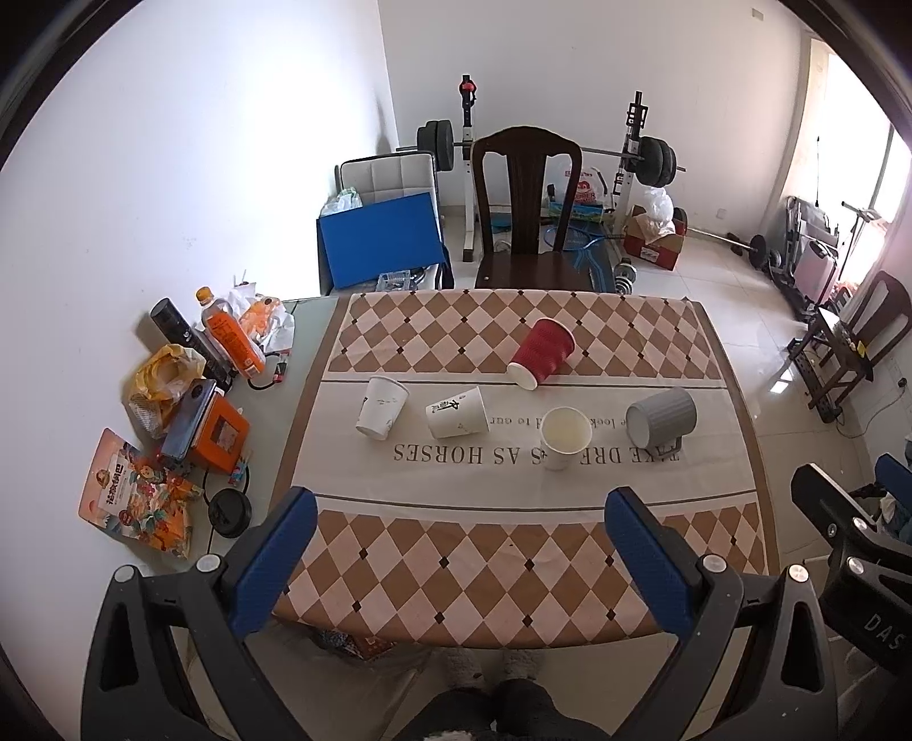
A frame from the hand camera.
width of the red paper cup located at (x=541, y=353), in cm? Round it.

It measures about 8 cm.

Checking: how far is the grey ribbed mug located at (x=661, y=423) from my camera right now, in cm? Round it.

It's about 48 cm away.

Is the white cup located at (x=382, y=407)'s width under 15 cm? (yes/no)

yes

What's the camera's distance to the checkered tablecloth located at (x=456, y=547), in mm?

Depth: 471 mm.

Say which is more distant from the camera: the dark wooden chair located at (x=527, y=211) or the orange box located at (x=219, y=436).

The dark wooden chair.

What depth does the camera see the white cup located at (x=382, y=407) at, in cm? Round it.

Roughly 55 cm from the viewpoint.

